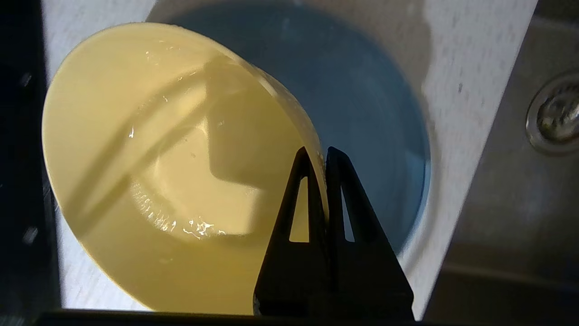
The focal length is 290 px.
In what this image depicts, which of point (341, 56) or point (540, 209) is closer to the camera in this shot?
point (341, 56)

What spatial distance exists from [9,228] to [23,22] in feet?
0.436

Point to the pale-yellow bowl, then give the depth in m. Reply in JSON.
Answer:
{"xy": [171, 172], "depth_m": 0.173}

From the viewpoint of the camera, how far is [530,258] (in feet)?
1.502

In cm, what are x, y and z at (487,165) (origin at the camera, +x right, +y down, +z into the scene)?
(29.2, -0.3, 43.2)

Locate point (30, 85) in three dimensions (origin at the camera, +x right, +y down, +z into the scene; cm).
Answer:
(-15.4, -4.8, 17.2)

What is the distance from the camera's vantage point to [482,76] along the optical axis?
0.186 metres

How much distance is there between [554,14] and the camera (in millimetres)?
405

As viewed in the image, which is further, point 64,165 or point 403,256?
point 403,256

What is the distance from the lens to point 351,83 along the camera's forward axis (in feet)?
0.582

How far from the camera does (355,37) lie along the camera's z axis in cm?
16.7

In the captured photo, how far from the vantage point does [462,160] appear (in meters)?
0.200

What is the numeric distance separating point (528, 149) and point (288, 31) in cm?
43.9

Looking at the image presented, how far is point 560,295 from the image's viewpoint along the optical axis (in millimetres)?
465

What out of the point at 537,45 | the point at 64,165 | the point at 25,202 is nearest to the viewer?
the point at 64,165

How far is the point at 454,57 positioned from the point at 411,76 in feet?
0.094

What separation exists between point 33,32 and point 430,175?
258mm

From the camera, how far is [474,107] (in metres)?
0.191
